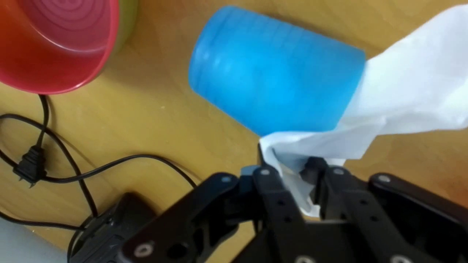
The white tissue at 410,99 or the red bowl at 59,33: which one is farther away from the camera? The more distant is the red bowl.
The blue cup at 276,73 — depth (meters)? I'd say 0.141 m.
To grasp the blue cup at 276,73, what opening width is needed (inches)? Roughly 3.5 in.
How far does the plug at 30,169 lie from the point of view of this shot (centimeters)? Maybe 25.9 cm.
